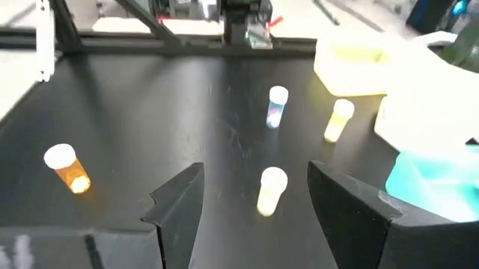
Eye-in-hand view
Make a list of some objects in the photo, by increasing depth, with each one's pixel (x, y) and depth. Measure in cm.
1. white plastic bin: [436, 101], 30.4 cm
2. turquoise plastic bin: [444, 183], 32.9 cm
3. yellow plastic bin: [351, 63], 52.7 cm

